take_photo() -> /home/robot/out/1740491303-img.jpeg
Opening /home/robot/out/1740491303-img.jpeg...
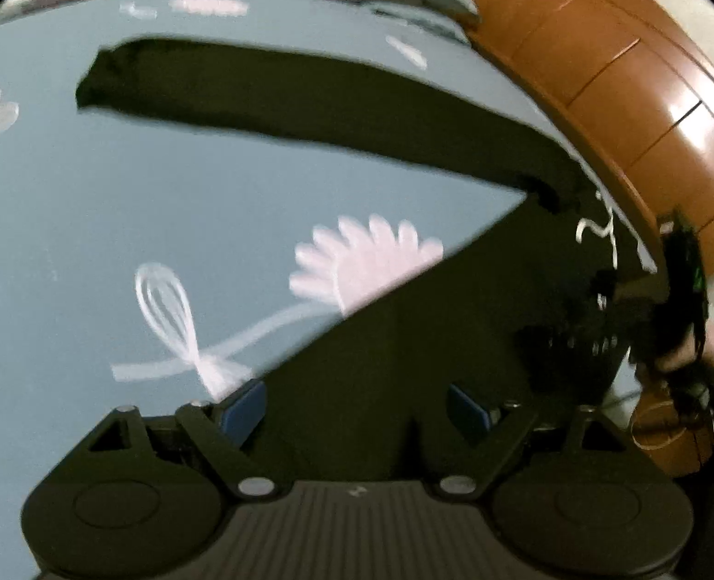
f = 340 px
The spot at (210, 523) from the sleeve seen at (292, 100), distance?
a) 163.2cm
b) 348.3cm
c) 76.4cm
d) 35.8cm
d)
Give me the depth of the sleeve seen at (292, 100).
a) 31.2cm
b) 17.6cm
a)
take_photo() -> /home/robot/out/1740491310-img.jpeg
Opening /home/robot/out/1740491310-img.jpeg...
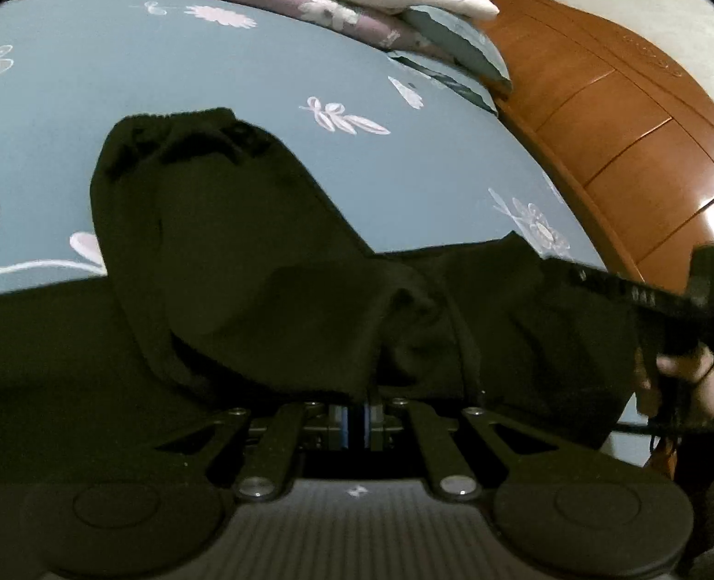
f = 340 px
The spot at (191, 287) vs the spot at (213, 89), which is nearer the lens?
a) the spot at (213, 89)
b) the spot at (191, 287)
b)
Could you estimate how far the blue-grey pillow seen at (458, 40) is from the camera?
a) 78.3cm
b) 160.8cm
a)
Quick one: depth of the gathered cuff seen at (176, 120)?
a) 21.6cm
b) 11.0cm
a)
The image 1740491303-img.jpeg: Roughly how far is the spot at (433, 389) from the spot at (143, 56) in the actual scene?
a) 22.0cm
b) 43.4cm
b)
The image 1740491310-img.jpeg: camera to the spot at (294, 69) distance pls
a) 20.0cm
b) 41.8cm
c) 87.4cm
b)
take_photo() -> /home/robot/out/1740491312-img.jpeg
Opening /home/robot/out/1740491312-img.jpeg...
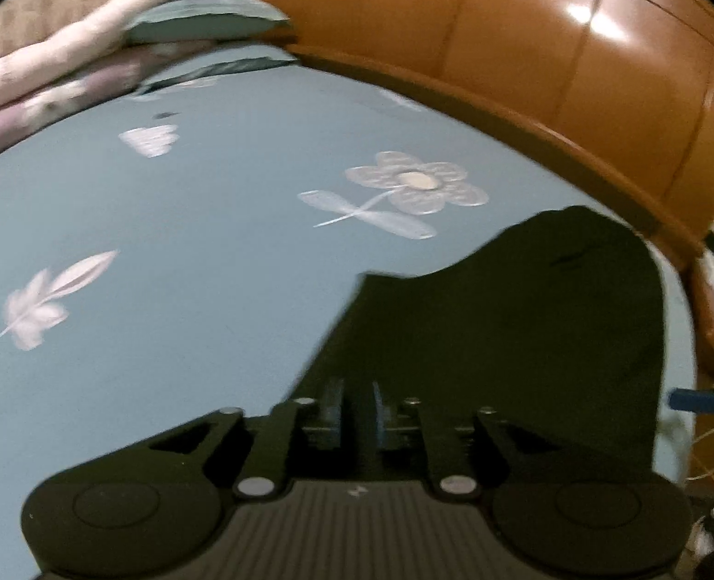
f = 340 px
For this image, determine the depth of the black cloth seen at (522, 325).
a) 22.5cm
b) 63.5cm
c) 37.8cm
a)
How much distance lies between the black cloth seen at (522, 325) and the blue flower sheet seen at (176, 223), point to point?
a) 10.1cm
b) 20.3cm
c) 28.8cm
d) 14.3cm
c)
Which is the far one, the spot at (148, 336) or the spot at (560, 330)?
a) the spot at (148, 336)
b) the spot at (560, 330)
b)
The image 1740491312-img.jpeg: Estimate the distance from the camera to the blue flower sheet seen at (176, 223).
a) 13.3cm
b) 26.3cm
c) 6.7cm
b)
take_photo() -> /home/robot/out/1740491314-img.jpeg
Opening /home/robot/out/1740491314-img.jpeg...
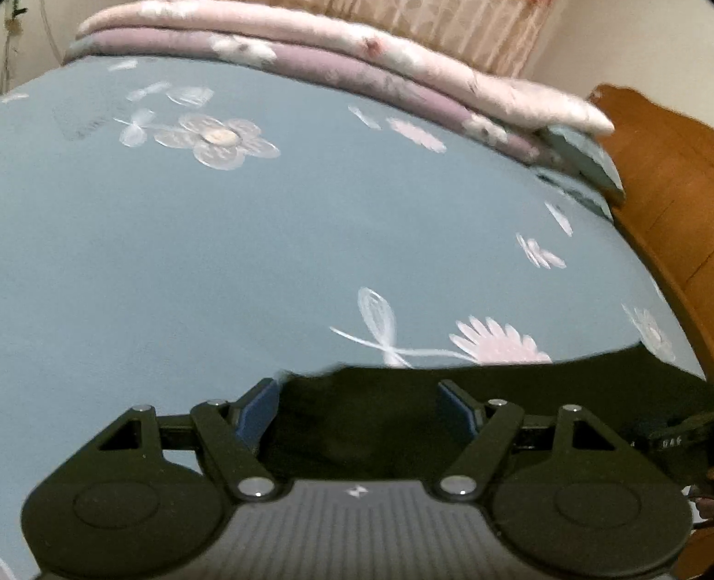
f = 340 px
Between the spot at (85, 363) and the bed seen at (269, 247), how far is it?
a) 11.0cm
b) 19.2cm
b)
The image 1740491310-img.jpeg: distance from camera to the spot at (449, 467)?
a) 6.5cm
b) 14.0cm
a)
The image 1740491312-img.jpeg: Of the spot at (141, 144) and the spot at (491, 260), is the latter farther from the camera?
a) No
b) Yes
a)
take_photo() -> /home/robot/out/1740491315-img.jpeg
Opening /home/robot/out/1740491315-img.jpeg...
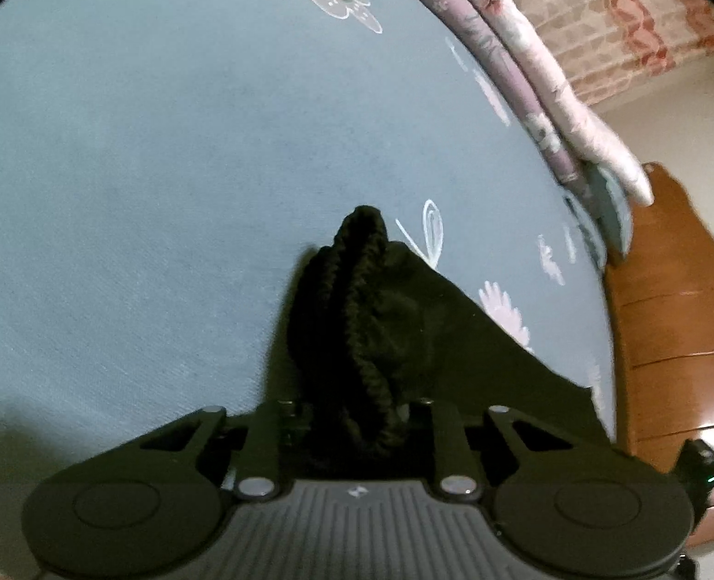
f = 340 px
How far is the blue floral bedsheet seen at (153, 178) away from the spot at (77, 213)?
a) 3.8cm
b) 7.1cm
a)
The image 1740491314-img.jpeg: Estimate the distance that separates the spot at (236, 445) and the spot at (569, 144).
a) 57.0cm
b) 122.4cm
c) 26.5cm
b)
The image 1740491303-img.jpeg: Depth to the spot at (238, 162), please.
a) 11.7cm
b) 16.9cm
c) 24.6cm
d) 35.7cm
c)
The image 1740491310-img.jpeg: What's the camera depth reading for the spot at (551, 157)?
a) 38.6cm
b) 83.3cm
b)
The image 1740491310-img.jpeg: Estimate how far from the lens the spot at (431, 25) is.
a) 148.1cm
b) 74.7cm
b)
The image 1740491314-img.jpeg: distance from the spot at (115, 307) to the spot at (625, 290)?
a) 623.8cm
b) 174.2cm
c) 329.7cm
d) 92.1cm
d)
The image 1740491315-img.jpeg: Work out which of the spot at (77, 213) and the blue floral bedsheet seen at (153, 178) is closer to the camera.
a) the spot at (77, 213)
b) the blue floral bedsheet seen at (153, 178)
a)
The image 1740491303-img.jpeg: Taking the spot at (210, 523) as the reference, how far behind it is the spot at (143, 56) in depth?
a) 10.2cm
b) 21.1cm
b)
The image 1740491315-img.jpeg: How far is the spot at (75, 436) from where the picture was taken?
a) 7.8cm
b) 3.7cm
a)
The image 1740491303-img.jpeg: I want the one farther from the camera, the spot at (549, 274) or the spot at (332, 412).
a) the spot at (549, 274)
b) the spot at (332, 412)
a)
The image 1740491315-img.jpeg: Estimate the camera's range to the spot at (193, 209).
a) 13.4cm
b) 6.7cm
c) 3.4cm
a)
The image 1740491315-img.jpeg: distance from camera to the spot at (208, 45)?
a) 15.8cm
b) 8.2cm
a)
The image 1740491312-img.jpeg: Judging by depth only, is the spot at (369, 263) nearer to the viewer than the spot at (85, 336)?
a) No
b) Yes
a)
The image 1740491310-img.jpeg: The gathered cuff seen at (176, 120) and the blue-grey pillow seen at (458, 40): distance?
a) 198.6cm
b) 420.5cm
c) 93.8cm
c)
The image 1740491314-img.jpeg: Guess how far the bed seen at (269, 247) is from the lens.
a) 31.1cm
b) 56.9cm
a)
